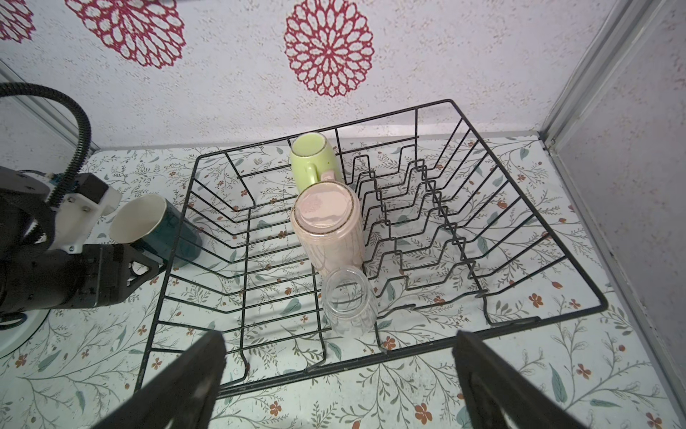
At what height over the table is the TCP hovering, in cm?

26.5

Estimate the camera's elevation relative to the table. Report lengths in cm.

37.0

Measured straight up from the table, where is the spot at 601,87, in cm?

9.1

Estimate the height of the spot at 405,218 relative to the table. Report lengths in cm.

0.0

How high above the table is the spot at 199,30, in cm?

22.0

